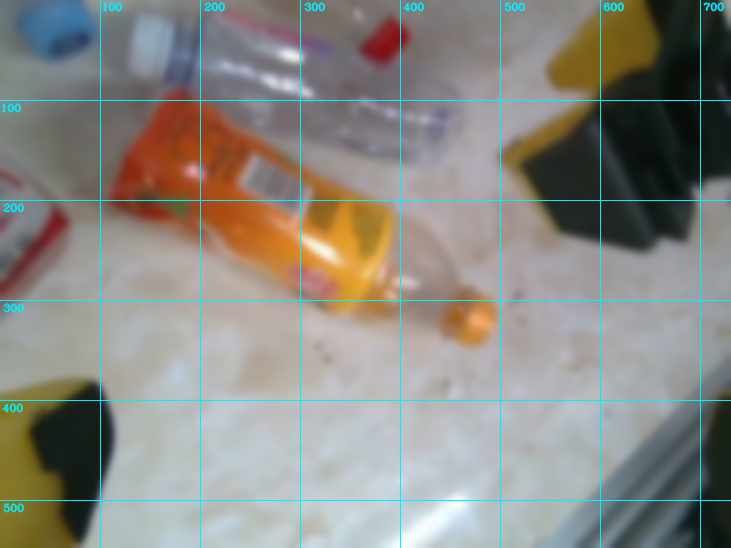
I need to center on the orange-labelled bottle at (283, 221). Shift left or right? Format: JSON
{"estimate": "left"}
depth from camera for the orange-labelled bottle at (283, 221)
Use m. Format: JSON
{"estimate_m": 0.273}
